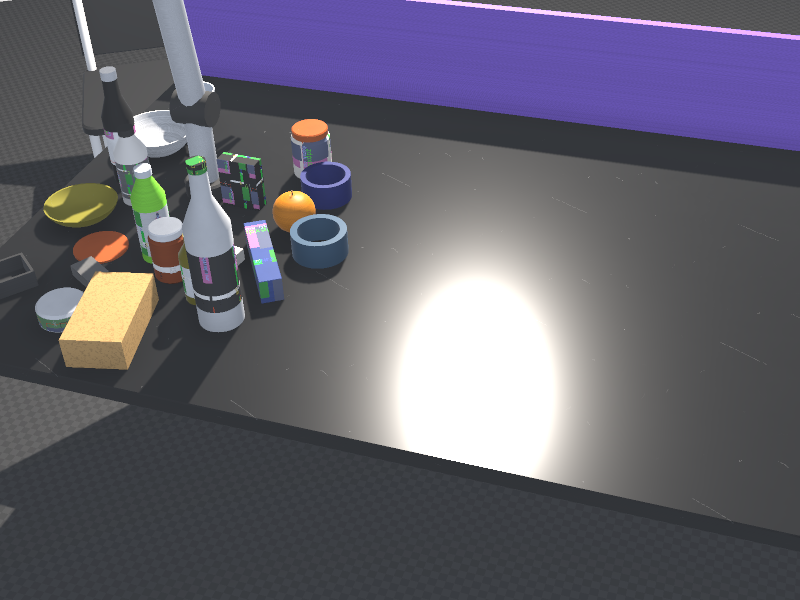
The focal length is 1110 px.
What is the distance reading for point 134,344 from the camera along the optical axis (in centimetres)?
176.6

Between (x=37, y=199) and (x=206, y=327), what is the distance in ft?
7.285

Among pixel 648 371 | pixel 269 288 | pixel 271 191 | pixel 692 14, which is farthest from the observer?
pixel 692 14

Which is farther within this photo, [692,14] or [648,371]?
[692,14]

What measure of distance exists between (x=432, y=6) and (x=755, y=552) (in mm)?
1404

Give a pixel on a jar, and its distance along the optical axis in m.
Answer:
[166, 248], 1.863 m

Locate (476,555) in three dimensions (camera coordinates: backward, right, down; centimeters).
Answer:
(-251.8, 17.4, 58.2)

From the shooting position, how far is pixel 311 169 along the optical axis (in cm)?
211.7

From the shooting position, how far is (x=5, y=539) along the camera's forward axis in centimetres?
260.1

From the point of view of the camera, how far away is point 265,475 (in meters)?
2.736

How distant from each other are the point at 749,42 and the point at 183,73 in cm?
106.1

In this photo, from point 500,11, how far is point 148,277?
911 millimetres

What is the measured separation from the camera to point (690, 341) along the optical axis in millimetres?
1750

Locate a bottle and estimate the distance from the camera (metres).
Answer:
(127, 158), 2.053 metres

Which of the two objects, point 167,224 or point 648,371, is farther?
point 167,224

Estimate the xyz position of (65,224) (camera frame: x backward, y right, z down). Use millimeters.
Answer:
(-2029, -614, -139)

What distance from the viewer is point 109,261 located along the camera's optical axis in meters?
1.975

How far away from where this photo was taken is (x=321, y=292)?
188.3 centimetres

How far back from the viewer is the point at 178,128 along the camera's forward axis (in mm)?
2315
